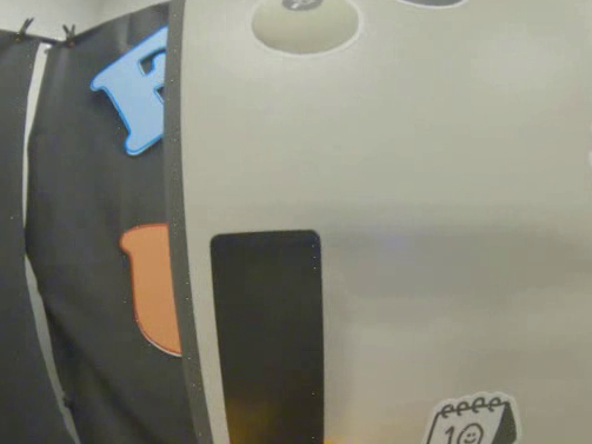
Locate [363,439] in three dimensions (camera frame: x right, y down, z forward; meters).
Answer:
(0.028, 0.094, 0.124)

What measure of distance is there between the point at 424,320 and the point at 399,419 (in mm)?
46

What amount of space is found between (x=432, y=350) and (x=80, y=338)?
3.308ft

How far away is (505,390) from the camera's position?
11.9cm

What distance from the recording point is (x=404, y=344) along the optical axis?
0.12 meters

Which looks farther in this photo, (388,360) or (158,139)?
(158,139)

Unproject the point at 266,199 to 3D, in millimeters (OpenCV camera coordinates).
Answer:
(-10, -9, 133)

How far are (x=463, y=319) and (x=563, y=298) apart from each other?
0.142ft

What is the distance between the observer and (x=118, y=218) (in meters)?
0.86

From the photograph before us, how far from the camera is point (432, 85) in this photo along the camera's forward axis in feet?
0.42

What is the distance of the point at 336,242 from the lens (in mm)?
130

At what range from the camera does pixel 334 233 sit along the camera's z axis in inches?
5.10

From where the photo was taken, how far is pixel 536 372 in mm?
118

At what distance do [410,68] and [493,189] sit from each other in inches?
2.26

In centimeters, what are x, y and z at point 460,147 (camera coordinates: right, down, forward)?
(5.7, -3.2, 12.5)

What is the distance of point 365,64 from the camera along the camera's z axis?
13.1 cm

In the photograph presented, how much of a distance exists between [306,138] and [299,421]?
10.5 centimetres

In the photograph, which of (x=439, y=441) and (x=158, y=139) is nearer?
(x=439, y=441)

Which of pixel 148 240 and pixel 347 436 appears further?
pixel 148 240

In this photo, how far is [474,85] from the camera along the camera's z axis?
0.12 m

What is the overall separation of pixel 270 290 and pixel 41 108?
1.28 meters
